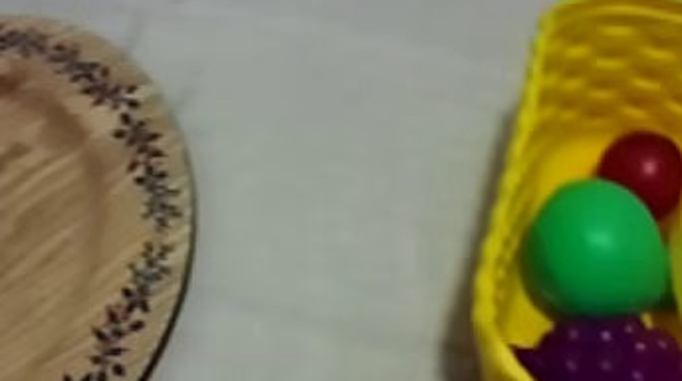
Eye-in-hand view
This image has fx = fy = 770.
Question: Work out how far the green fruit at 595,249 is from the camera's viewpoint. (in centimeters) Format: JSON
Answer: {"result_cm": 31.7}

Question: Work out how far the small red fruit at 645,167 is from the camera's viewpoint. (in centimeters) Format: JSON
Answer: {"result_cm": 35.1}

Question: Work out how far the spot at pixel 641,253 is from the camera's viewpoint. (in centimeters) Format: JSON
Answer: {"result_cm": 31.7}

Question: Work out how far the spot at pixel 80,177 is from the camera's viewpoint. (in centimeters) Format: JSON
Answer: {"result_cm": 38.9}

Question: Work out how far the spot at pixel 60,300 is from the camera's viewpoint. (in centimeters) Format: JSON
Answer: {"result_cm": 35.5}

